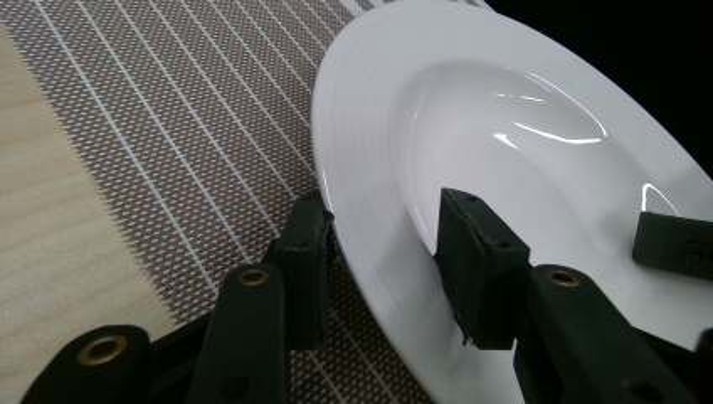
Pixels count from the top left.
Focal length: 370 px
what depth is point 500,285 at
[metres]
0.073 metres
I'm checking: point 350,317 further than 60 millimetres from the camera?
Yes
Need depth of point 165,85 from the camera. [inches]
5.3 inches
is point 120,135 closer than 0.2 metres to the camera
Yes
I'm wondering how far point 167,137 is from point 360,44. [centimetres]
7.4 centimetres
